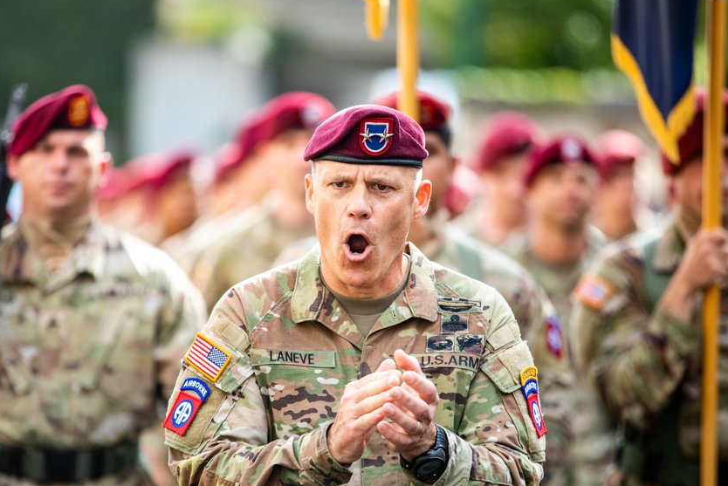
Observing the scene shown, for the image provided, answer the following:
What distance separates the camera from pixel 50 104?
11325 millimetres

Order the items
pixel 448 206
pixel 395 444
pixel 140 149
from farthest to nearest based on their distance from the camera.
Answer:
pixel 140 149 → pixel 448 206 → pixel 395 444

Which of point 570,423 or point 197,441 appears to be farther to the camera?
point 570,423

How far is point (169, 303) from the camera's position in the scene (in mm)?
11388

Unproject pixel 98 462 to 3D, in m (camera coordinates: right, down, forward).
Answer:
(-1.16, 0.96, 11.08)

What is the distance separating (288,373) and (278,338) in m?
0.12

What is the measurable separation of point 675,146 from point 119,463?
120 inches

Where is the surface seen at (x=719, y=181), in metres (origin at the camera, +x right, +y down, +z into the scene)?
(1.60, -0.27, 11.42)

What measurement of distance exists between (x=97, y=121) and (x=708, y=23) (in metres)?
2.90

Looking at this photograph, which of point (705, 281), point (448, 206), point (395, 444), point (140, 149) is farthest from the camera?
point (140, 149)

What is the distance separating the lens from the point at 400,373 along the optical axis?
659 centimetres

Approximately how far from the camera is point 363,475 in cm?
750

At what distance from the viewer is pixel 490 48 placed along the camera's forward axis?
61942mm

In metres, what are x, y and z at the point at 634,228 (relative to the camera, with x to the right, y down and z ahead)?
(2.21, -0.12, 20.78)

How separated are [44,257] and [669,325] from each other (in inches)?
111

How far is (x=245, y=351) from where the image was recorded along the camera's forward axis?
7.51 meters

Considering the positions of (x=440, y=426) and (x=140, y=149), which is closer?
(x=440, y=426)

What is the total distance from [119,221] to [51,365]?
1564 centimetres

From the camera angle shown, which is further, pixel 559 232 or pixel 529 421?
pixel 559 232

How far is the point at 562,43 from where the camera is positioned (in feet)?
199

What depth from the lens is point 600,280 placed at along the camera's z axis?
1218 cm

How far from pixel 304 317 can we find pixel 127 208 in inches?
776

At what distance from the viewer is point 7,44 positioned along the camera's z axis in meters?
64.2
